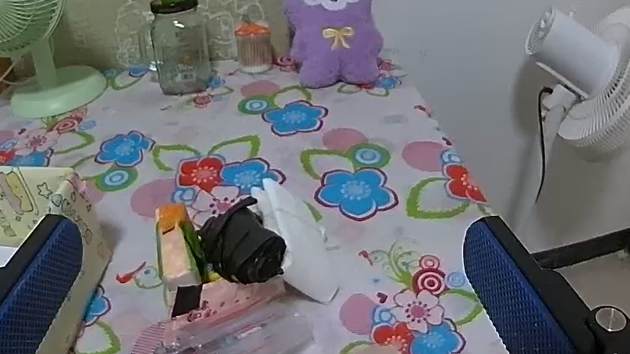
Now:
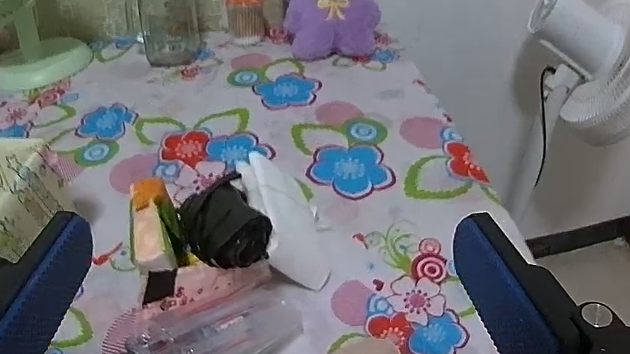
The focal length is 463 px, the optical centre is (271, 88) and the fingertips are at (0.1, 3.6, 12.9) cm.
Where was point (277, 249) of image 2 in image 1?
[291, 266]
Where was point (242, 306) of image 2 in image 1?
[259, 317]
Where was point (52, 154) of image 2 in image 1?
[80, 182]
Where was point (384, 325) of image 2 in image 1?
[388, 333]
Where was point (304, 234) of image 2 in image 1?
[314, 252]
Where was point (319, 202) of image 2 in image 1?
[327, 223]
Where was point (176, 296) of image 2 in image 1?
[201, 309]
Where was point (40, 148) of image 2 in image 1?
[70, 177]
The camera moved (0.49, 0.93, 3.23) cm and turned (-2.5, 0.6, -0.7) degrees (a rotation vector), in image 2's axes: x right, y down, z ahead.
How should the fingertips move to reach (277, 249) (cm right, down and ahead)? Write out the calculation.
In image 1: (291, 266)
Lens distortion: small
Corrected for the turn = (291, 266) rotated by (2.5, -0.6, 0.7) degrees = (284, 243)
Shift in x = 284 − 277 = 7 px, too small to triangulate
Depth ≈ 28.2 cm
Right of the camera ≈ 0.4 cm
Down from the camera ≈ 10.2 cm
From the fingertips = (right, down, depth) − fingertips = (0.4, 10.2, 28.2) − (0.1, 3.6, 12.9) = (0.3, 6.6, 15.3) cm
Is that point where the fingertips would close? no
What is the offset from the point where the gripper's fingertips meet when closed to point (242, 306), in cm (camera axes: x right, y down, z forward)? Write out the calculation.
In image 1: (259, 317)
Lens distortion: too large to triangulate
Depth ≈ 24.7 cm
Right of the camera ≈ -1.7 cm
Down from the camera ≈ 12.7 cm
From the fingertips = (right, down, depth) − fingertips = (-1.7, 12.7, 24.7) − (0.1, 3.6, 12.9) = (-1.8, 9.1, 11.8) cm
Is that point where the fingertips would close? no
